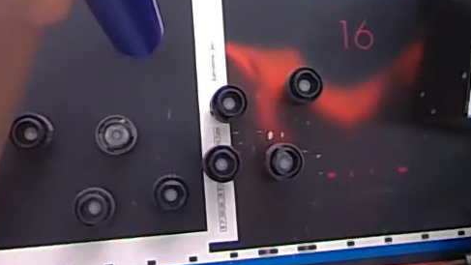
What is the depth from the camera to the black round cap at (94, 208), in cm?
42.5
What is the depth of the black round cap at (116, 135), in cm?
42.8
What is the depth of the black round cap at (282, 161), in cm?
44.7
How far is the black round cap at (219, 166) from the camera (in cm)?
43.7
